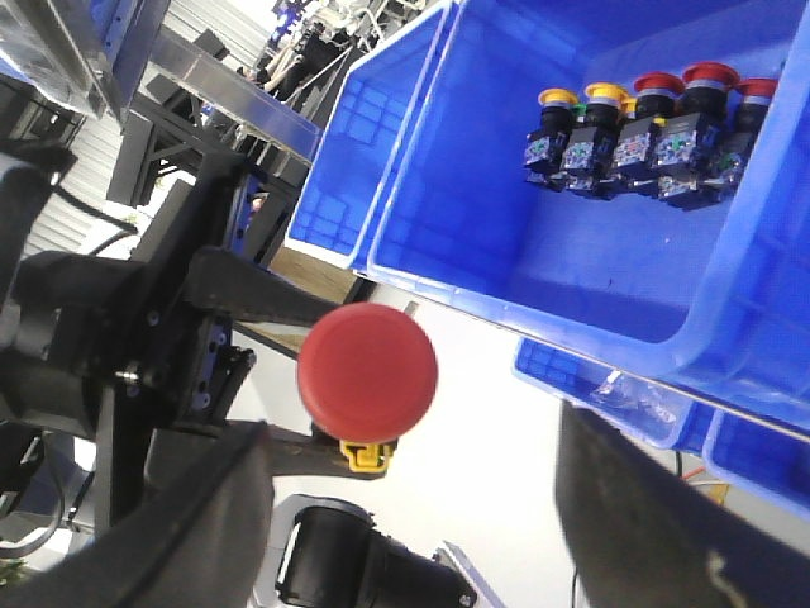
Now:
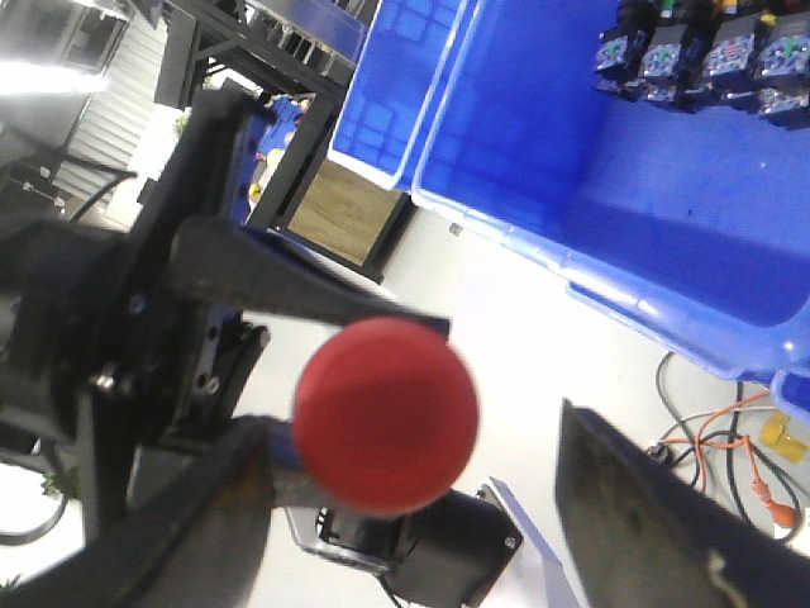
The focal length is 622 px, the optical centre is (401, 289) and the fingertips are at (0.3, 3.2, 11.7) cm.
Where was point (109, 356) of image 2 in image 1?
[133, 356]
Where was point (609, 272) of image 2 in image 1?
[539, 317]
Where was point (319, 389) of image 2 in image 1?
[318, 353]
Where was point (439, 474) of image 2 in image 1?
[411, 409]
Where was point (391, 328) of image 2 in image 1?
[371, 308]
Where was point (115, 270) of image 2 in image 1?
[138, 289]
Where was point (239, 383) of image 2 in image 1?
[230, 395]
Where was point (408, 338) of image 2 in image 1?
[383, 315]
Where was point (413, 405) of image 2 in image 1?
[385, 365]
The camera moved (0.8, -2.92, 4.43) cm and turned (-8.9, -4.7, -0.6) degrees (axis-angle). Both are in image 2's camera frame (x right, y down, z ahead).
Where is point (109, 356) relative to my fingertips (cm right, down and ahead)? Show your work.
Same point in image 1: (133, 356)
Lens distortion: small
Without the rotation = (133, 356) rotated by (8.9, 4.7, 0.6) degrees = (192, 256)
Shift in y = 256 - 356 = -100 px
Pixels from centre = 256 - 289 = -33 px
Depth = (focal length * move down - pixels from centre * move ahead) / shift = (622 * (-2.92) - (-33) * 4.43) / (-100) = (-1816.24 - (-146.19)) / (-100) = -1670.05 / (-100) = 16.7 cm
Right of the camera = (x - centre x) * depth / focal length = (109 - 401) * 16.7 / 622 = -7.8 cm
Down from the camera = (y - centre y) * depth / focal length = (356 - 289) * 16.7 / 622 = 1.8 cm
Offset = (right, down, depth) - fingertips = (-7.8, 1.8, 16.7) - (0.3, 3.2, 11.7) = (-8.1, -1.4, 5.0) cm
If I closed now, would that point be between the fingertips? no
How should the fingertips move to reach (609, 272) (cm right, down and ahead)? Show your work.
Same point in image 1: (539, 317)
Lens distortion: small
Without the rotation = (539, 317) rotated by (8.9, 4.7, 0.6) degrees = (595, 221)
Shift in y = 221 - 272 = -51 px
Pixels from centre = 221 - 289 = -68 px
Depth = (focal length * move down - pixels from centre * move ahead) / shift = (622 * (-2.92) - (-68) * 4.43) / (-51) = (-1816.24 - (-301.24)) / (-51) = -1515 / (-51) = 29.7 cm
Right of the camera = (x - centre x) * depth / focal length = (609 - 401) * 29.7 / 622 = 9.9 cm
Down from the camera = (y - centre y) * depth / focal length = (272 - 289) * 29.7 / 622 = -0.8 cm
Offset = (right, down, depth) - fingertips = (9.9, -0.8, 29.7) - (0.3, 3.2, 11.7) = (9.6, -4.0, 18.0) cm
If I closed now, would that point be between the fingertips? no
